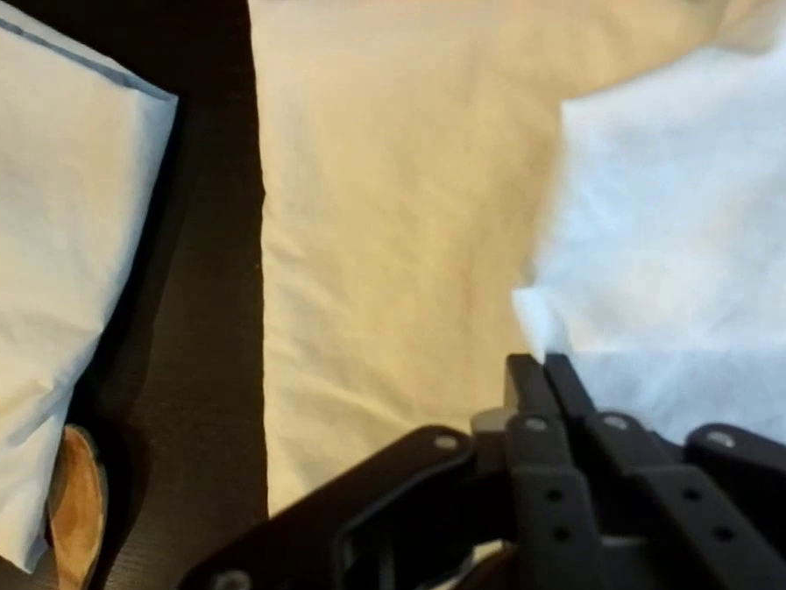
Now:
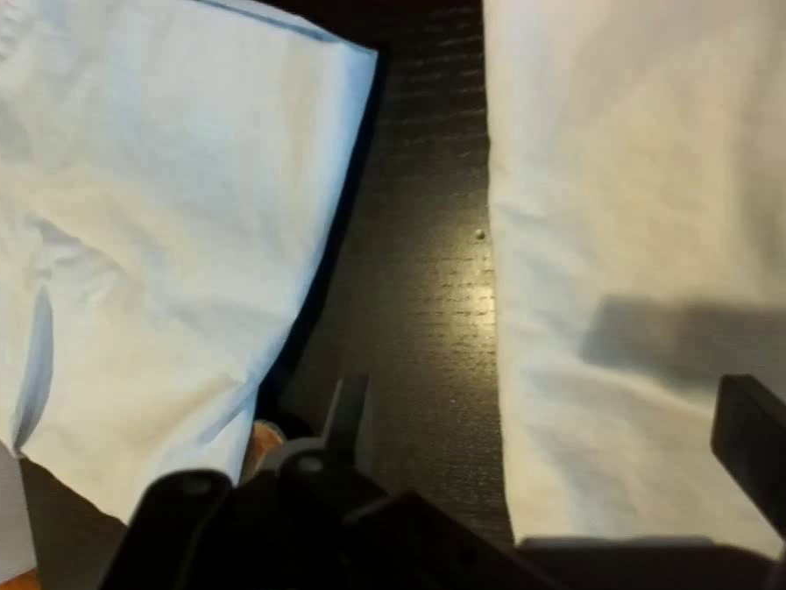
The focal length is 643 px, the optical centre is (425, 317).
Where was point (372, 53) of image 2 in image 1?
[172, 99]
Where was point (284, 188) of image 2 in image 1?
[91, 213]
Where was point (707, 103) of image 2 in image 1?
[420, 175]
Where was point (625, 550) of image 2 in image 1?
on the gripper
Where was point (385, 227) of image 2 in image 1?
[183, 254]
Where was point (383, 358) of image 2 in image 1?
[180, 371]
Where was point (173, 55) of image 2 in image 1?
out of view
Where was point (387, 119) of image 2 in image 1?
[185, 158]
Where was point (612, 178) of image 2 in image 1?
[353, 229]
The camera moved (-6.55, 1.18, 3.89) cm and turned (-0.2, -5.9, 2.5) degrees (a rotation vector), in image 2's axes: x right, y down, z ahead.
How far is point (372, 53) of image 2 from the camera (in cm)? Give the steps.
Match in image 1: (172, 99)
Lens distortion: small
Corrected for the turn = (172, 99) rotated by (0.2, 5.9, -2.5) degrees = (237, 114)
Shift in x = 237 − 372 = -135 px
Pixels from centre = 237 − 425 = -188 px
Depth = (focal length × move right − pixels from centre × move ahead) / shift = (643 × (-6.55) − (-188) × 3.89) / (-135) = (-4211.65 − (-731.32)) / (-135) = -3480.33 / (-135) = 25.8 cm
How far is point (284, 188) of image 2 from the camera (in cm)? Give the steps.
Match in image 1: (91, 213)
Lens distortion: small
Corrected for the turn = (91, 213) rotated by (0.2, 5.9, -2.5) degrees = (167, 228)
Shift in x = 167 − 284 = -117 px
Pixels from centre = 167 − 425 = -258 px
Depth = (focal length × move right − pixels from centre × move ahead) / shift = (643 × (-6.55) − (-258) × 3.89) / (-117) = (-4211.65 − (-1003.62)) / (-117) = -3208.03 / (-117) = 27.4 cm
